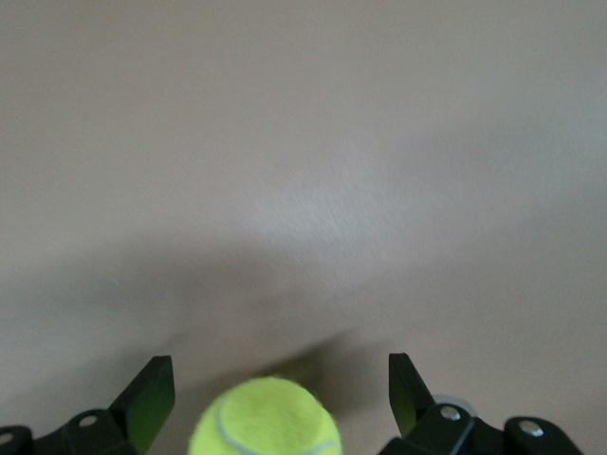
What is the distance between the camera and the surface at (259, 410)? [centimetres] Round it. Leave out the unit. 16
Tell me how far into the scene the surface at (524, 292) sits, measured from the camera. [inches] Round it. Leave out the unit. 9
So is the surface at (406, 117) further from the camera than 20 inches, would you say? no
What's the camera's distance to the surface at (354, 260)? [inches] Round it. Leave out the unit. 8
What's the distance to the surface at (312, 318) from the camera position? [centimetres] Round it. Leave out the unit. 21
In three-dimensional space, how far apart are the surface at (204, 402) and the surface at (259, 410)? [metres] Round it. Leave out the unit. 0.05
